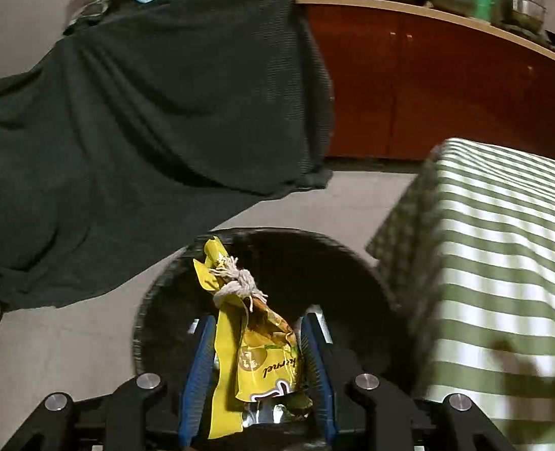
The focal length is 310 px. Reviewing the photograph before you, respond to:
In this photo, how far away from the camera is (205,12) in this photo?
936 mm

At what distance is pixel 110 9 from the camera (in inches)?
38.97

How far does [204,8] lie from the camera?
0.926 meters

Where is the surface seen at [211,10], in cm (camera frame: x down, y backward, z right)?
(-79.0, -93.3, -22.6)

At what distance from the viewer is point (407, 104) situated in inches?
45.35

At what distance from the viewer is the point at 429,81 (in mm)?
1075

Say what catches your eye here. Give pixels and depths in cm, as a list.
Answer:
- red cabinet [463, 86]: 106.3 cm
- dark cloth [138, 141]: 117.7 cm
- round black bin [361, 284]: 28.5 cm
- yellow snack wrapper [255, 355]: 10.5 cm

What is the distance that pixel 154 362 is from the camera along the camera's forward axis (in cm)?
22.3

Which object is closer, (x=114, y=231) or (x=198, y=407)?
(x=198, y=407)

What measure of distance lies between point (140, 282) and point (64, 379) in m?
0.415

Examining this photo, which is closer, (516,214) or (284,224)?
(516,214)

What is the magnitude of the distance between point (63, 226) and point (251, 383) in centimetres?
128.4

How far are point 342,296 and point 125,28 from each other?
125.3cm

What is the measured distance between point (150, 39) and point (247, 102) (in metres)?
0.469

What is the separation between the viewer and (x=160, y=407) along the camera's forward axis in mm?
65

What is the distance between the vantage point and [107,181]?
114.1cm

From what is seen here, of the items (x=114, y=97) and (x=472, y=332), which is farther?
(x=114, y=97)

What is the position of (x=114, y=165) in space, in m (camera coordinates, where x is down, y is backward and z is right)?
(-0.257, -1.158, -0.669)
